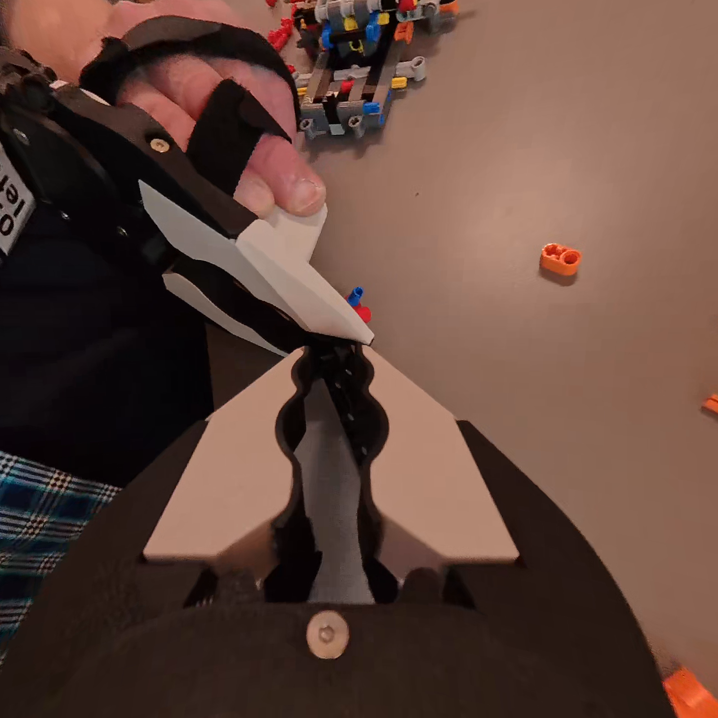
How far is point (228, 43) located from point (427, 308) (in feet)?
0.458

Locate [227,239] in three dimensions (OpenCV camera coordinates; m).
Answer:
(-0.047, -0.042, 0.129)

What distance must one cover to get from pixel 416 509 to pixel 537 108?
0.207 m

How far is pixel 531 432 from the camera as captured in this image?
0.491 feet

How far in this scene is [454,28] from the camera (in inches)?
8.88

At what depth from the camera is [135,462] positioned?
19.7 centimetres

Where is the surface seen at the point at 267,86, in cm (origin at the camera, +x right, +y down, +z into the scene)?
(-4.3, -12.4, 17.3)

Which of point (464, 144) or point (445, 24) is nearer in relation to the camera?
point (464, 144)

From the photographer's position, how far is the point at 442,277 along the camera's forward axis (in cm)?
18.3

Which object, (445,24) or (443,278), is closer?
(443,278)

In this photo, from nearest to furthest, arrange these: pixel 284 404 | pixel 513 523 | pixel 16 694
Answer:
pixel 16 694
pixel 513 523
pixel 284 404

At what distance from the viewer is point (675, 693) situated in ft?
0.361

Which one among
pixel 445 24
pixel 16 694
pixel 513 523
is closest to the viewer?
pixel 16 694

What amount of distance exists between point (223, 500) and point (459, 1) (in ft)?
0.969

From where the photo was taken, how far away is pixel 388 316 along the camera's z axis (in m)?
0.187

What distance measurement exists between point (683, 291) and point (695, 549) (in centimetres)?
9.2

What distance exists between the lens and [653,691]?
48 millimetres

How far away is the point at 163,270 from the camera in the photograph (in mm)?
175

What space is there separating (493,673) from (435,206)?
193 mm

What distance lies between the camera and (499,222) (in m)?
0.182

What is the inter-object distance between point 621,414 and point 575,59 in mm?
171

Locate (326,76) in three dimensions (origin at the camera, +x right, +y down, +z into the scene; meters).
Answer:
(-0.021, -0.175, 0.239)
